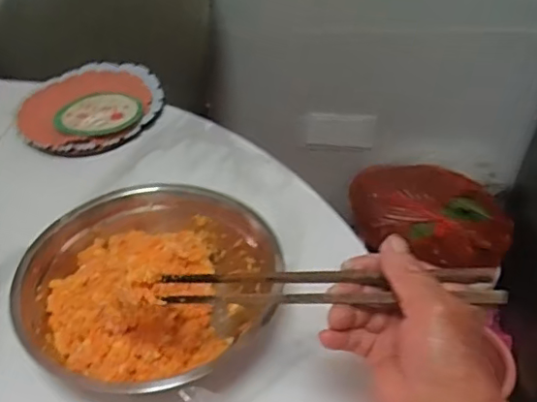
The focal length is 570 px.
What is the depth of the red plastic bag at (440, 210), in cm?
124.2
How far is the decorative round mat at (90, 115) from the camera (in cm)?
79.4
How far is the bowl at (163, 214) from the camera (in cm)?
51.7
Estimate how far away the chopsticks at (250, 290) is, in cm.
36.9
